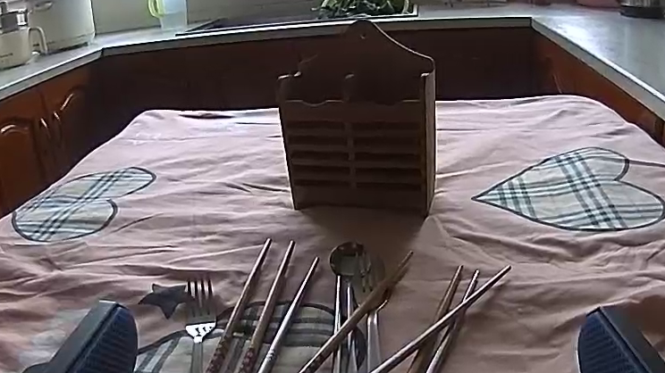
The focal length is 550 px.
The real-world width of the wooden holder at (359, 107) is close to 152 millimeters.
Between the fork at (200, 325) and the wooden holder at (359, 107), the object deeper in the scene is the wooden holder.
